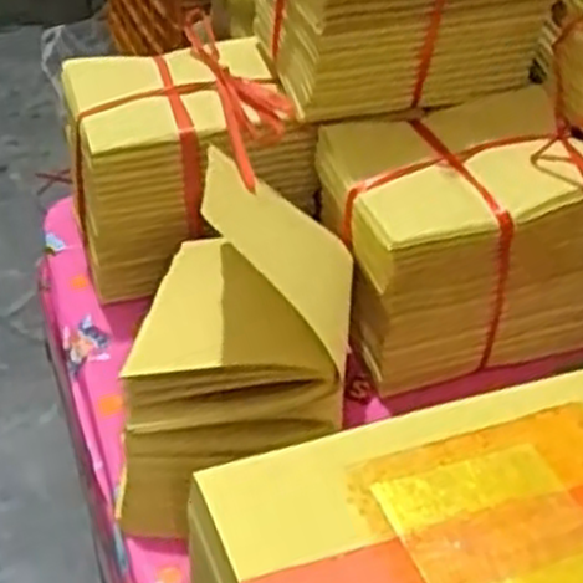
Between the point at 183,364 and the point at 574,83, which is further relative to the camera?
the point at 574,83

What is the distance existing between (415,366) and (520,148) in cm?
15.4

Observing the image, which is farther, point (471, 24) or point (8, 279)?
point (8, 279)

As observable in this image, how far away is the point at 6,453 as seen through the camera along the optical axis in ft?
4.98

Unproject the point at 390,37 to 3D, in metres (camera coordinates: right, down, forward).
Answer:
(0.063, -0.160, 0.625)

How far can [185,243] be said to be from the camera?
0.66 metres

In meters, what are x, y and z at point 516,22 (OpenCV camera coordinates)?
(0.147, -0.175, 0.650)

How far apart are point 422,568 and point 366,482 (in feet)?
0.15

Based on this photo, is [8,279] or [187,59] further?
[8,279]

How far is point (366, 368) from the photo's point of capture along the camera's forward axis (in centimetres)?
67.7

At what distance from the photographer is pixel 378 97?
2.159 ft

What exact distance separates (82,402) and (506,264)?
288mm

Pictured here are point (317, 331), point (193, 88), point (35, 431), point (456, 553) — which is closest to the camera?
point (456, 553)

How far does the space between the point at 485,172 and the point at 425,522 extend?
0.26 meters

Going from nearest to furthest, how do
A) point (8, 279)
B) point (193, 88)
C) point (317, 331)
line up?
point (317, 331) → point (193, 88) → point (8, 279)

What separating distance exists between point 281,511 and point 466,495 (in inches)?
3.51

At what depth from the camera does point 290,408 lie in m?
0.53

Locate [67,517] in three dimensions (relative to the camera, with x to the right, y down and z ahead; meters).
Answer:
(-0.318, 0.318, 1.438)

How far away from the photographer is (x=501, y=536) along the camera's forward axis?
1.564 feet

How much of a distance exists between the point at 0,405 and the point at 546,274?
1131 mm

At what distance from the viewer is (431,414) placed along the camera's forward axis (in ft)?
1.71

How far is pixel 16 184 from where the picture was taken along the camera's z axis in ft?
6.43

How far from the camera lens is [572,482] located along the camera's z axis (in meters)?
0.50
